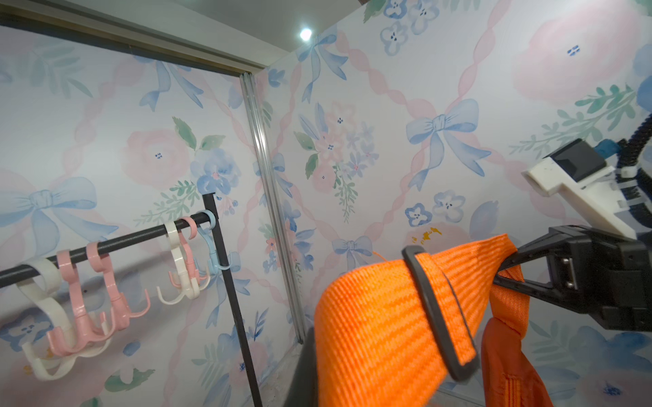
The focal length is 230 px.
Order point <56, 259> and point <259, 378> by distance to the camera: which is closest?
Closer: point <56, 259>
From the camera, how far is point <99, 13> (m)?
I'd estimate 0.483 metres.
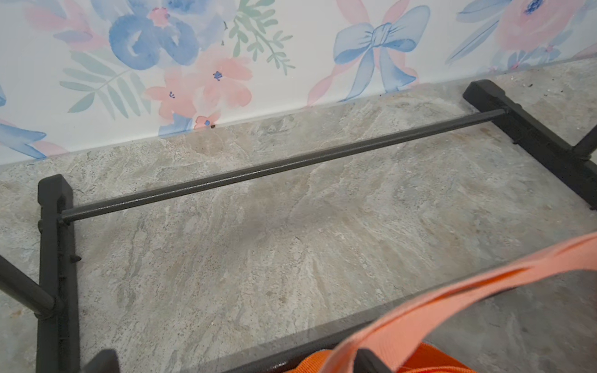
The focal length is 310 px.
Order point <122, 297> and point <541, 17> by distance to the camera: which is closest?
Closer: point <122, 297>
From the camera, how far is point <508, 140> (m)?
I'd estimate 0.472 metres.
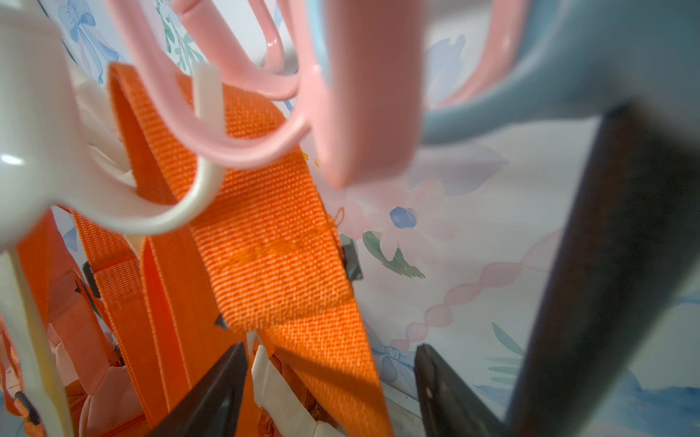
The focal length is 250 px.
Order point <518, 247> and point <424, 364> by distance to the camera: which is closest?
Closer: point <424, 364>
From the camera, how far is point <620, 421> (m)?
I'd estimate 0.246 metres.
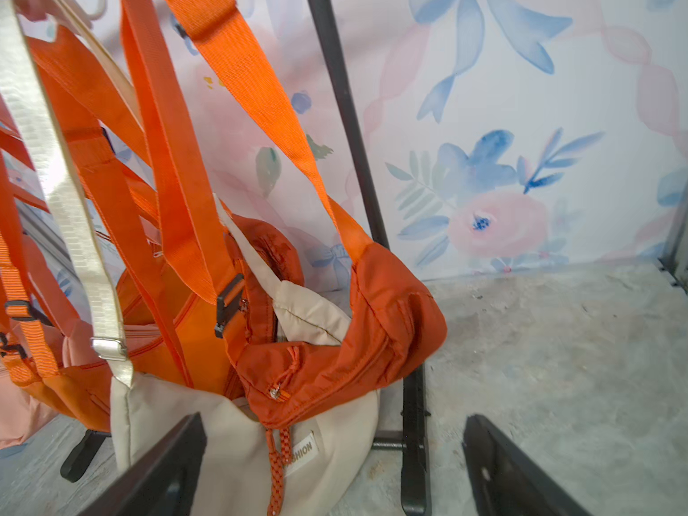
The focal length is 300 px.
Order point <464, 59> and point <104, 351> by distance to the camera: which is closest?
Closer: point <104, 351>
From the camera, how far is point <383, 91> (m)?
I'd estimate 0.407 metres.
